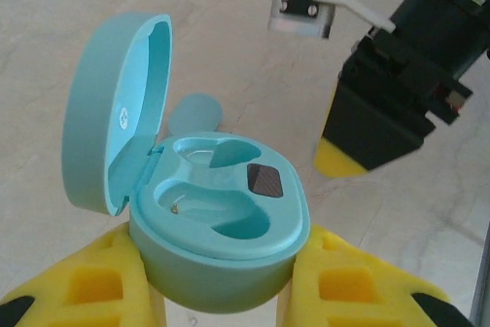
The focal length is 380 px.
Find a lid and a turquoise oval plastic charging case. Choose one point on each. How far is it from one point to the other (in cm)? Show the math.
Lid: at (114, 88), depth ~ 7.1 cm
Turquoise oval plastic charging case: at (248, 218), depth ~ 8.4 cm
Gap across the image ~ 3.8 cm
Depth gap = 8.4 - 7.1 = 1.3 cm
Straight-line distance = sqrt(gap across the image**2 + depth gap**2) = sqrt(3.8**2 + 1.3**2) = 4.0 cm
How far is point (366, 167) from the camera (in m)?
0.233
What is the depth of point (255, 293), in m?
0.072
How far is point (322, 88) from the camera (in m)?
0.430
